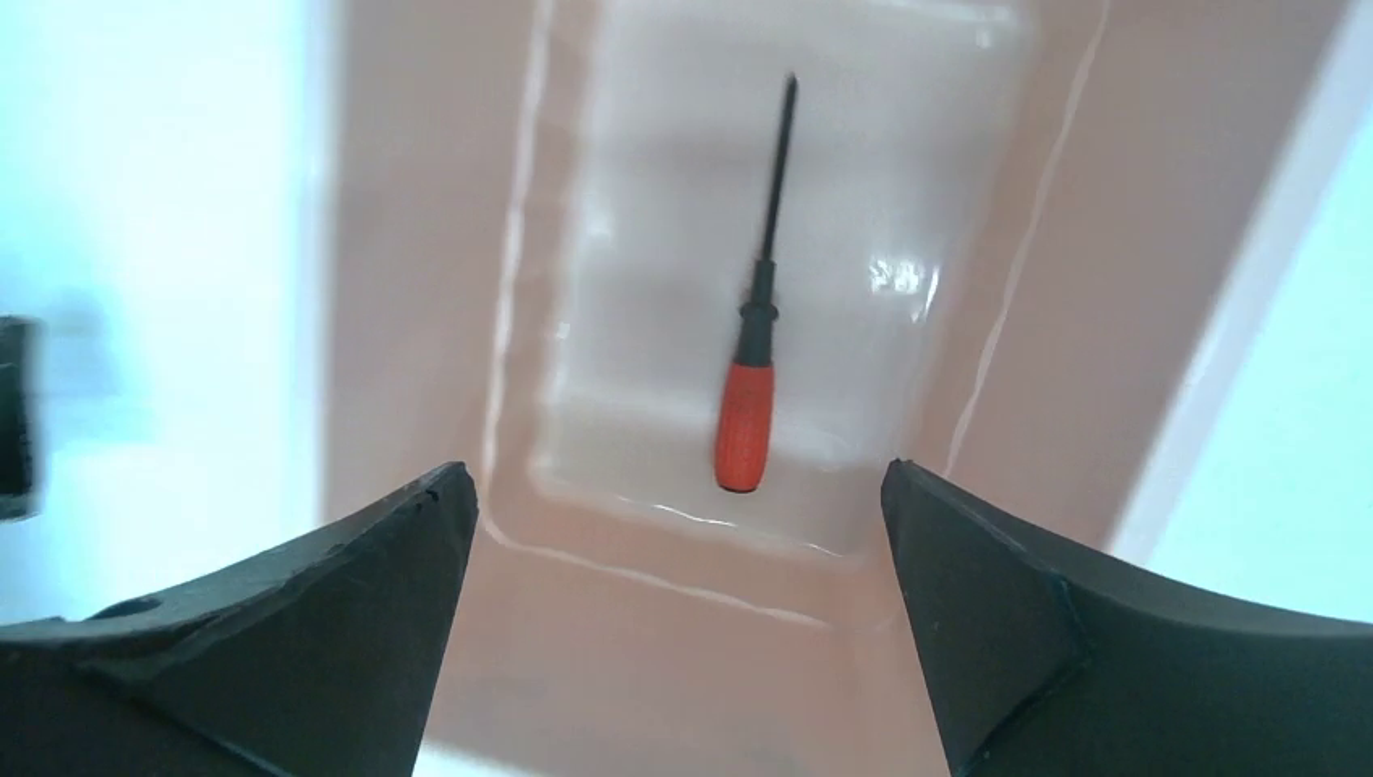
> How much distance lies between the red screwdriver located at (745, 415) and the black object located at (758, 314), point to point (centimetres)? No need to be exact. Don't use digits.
four centimetres
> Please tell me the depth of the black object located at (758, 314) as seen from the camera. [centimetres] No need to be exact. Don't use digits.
twenty-nine centimetres
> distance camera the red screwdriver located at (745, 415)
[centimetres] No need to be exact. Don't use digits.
twenty-nine centimetres
